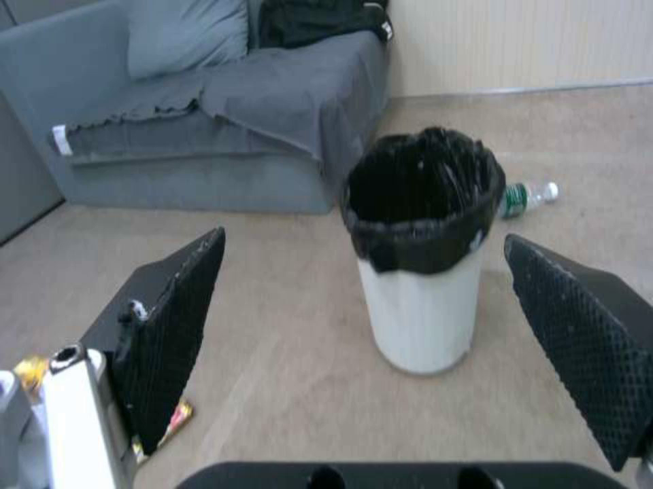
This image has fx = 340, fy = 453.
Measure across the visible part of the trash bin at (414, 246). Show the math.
Actual size ≈ 19.7 cm
Opposite edges: (350, 233), (481, 261)
Size in the image = sqrt((481 - 350)^2 + (261 - 233)^2) = 134 px
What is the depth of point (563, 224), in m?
0.772
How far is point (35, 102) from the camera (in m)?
1.464
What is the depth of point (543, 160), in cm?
95.6
